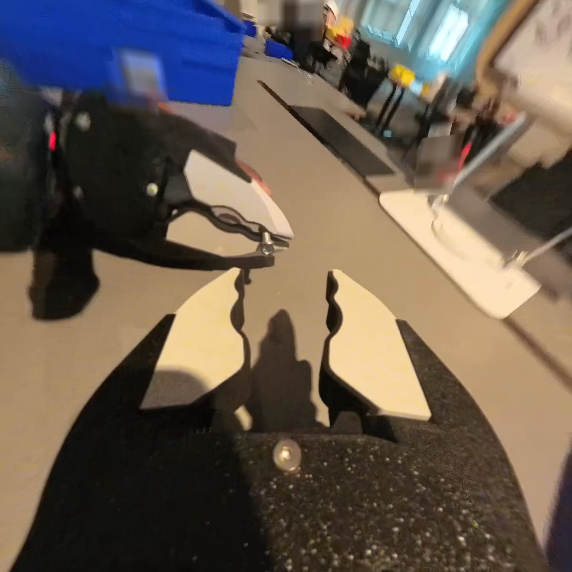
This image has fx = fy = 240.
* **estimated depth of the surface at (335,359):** 7.3 centimeters.
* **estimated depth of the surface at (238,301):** 9.9 centimeters.
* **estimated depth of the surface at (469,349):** 23.8 centimeters.
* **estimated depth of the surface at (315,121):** 48.7 centimeters.
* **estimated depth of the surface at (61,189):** 14.2 centimeters.
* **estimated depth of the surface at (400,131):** 431.0 centimeters.
